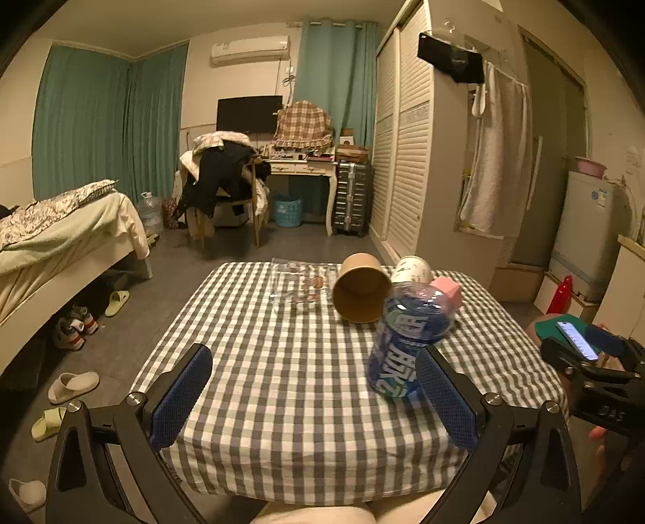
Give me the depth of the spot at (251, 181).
around 1.72 m

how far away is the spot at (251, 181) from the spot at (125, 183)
around 2.44 m

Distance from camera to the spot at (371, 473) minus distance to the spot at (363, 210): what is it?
around -2.10 m

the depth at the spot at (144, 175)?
around 2.60 m

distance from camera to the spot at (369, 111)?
around 2.16 m

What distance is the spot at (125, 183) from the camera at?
around 2.59 m

